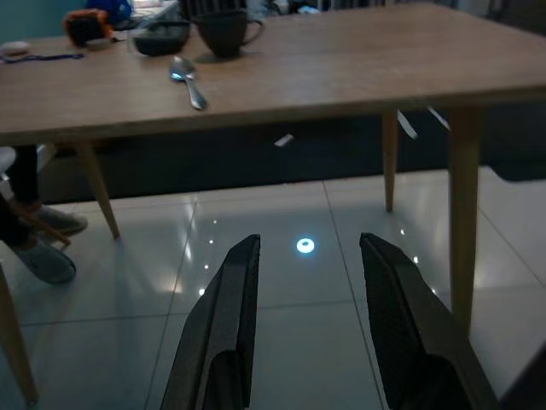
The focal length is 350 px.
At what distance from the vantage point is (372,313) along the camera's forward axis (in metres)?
0.09

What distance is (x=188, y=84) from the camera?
0.57 m

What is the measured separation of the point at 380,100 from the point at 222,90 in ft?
0.80

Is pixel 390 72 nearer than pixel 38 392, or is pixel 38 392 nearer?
pixel 390 72

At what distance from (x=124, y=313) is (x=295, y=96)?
868 mm

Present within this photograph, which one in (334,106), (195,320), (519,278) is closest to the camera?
(195,320)

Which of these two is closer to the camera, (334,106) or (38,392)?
(334,106)

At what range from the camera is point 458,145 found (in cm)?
58.0

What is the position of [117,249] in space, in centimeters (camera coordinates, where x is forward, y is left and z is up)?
(128.3, 58.2, -17.1)

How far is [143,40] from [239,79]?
0.35m

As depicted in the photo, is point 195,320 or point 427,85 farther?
point 427,85

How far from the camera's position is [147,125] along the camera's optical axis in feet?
1.64

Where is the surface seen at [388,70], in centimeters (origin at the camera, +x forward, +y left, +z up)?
(57.4, -18.5, 21.8)

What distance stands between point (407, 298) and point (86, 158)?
1205 mm

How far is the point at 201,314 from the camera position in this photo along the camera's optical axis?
0.07 m

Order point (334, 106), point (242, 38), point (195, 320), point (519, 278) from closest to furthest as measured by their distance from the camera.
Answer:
point (195, 320)
point (334, 106)
point (242, 38)
point (519, 278)

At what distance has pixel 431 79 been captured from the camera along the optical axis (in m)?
0.52

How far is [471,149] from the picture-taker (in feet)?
1.90

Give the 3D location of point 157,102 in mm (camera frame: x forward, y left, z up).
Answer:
(547, 186, 159)

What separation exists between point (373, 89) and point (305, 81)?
0.11 m

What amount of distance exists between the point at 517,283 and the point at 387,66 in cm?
82.1

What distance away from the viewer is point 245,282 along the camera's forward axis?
82mm

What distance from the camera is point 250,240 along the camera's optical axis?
11.1 cm
